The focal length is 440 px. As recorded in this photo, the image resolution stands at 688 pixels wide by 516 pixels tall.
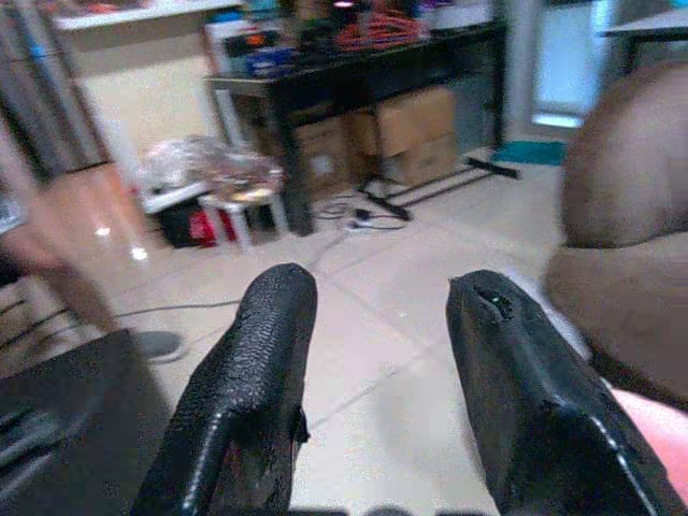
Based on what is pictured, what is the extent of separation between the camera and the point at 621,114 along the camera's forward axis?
0.89m

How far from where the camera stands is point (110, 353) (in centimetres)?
100.9

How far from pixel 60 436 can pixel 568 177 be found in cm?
112.8

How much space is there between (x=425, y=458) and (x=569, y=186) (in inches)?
26.65

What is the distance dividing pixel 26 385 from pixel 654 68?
1521mm

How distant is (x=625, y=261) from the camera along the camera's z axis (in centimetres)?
87.5

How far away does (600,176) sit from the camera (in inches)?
34.76

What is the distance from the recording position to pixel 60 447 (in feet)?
2.68

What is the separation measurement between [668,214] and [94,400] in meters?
1.27

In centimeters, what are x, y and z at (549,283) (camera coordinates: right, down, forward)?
(41.0, 5.5, 91.2)

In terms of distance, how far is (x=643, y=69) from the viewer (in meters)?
0.96

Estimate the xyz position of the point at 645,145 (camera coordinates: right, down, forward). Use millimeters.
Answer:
(592, -225, 888)

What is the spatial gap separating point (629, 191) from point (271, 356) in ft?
3.33

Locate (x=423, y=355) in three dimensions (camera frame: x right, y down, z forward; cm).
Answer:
(20.8, 28.8, 128.9)

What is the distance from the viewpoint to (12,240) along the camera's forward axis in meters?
1.07

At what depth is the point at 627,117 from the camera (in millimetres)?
888

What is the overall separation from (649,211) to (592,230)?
125 mm

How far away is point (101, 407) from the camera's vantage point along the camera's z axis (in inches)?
35.68
